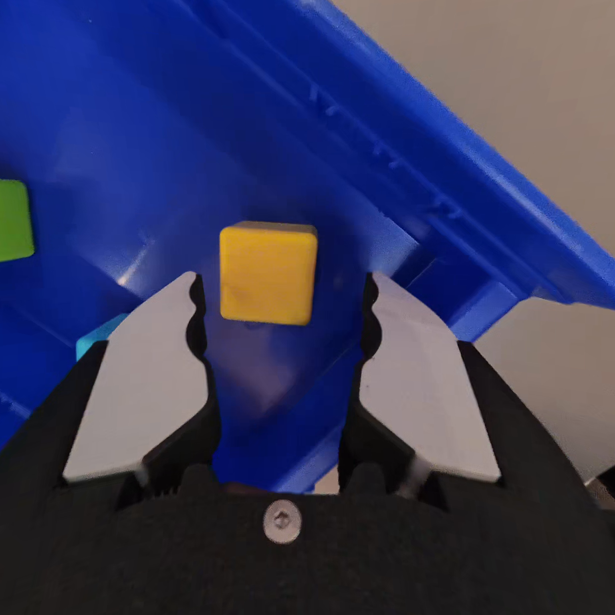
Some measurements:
Query: From this vantage point, how far off is the surface at (408, 97)?
Result: Roughly 66 millimetres
Query: Which is further off, the surface at (291, 105) or the surface at (263, 335)?
Result: The surface at (263, 335)
Query: Depth check: which is nearer the camera, the surface at (29, 50) or the surface at (282, 612)?
Result: The surface at (282, 612)
